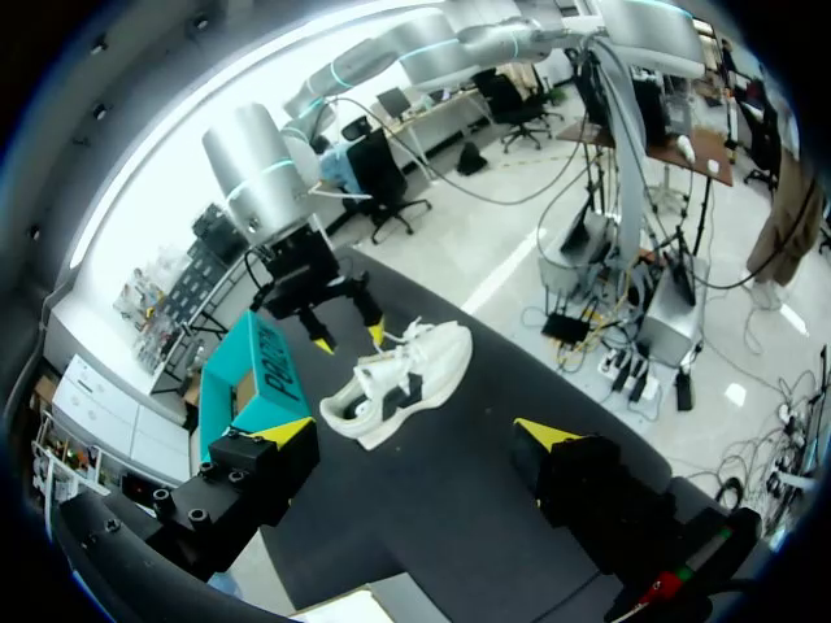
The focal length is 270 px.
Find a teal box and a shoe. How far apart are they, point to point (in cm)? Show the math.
Teal box: pixel (257, 351), depth ≈ 58.6 cm
Shoe: pixel (396, 383), depth ≈ 42.8 cm
Offset across the image ≈ 35.6 cm
Depth offset = 58.6 − 42.8 = 15.8 cm
Distance = √(offset across the image² + depth offset²) = √(35.6² + 15.8²) = 38.9 cm
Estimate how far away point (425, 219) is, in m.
2.43
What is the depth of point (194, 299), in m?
2.18
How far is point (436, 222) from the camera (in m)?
2.29
